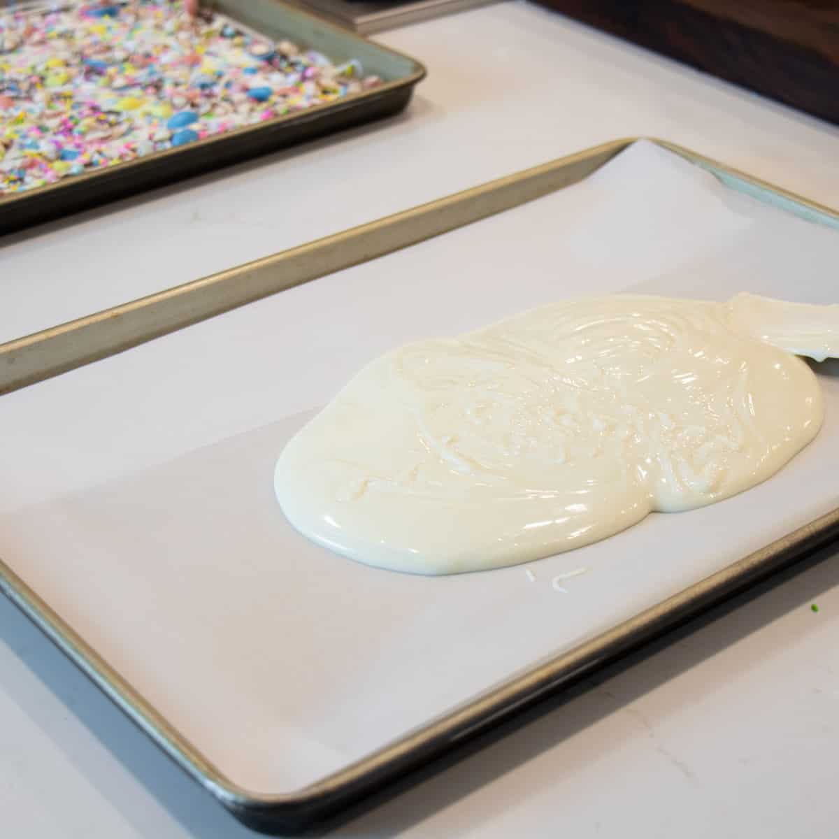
Query: What's the as-the-crow-flies distance from the spot at pixel column 312, row 326 to the melted white chocolate seen at column 548, row 433? Report lengths in centimetres. Digits only.
Result: 14.8
Query: How much more depth does the spot at pixel column 6, row 287 have than the melted white chocolate seen at column 548, row 433? Report lengths in centimetres. Digits only.
Result: 15.1
Query: what depth is the spot at pixel column 642, row 397 at
Report lengths in centimetres. Digits only.
Result: 78.4
Query: depth of the spot at pixel column 784, row 456
Report lengths in centimetres. Digits only.
Result: 75.7
Query: Is the spot at pixel column 312, row 326 more than 200 cm from where the picture was taken? (yes/no)
Result: No.
